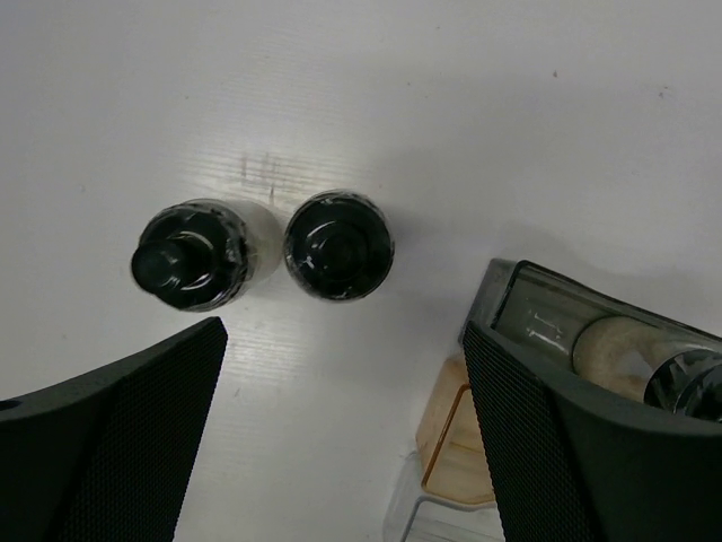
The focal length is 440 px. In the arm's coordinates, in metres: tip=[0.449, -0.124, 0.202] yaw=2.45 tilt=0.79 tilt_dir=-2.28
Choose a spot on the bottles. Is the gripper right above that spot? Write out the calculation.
Bottles: pixel (186, 254)
Spot straight below the gripper: (346, 297)
Offset right in the image ~ -0.073 m
Offset up in the image ~ 0.022 m
Image right, in the arm's axes = (cos(yaw), sin(yaw)) = (cos(2.45), sin(2.45)) = (-0.770, 0.638)
Image up, in the arm's axes = (-sin(yaw), cos(yaw)) = (-0.638, -0.770)
Move = offset right * image right + offset up * image up = -0.073 * (-0.770, 0.638) + 0.022 * (-0.638, -0.770) = (0.042, -0.064) m
Goal = tip + move = (0.449, -0.124) + (0.042, -0.064) = (0.491, -0.188) m
Distance to move = sqrt(0.042**2 + (-0.064)**2) = 0.077 m
Lined up (within 0.02 m)? 0.077 >= 0.02, so no
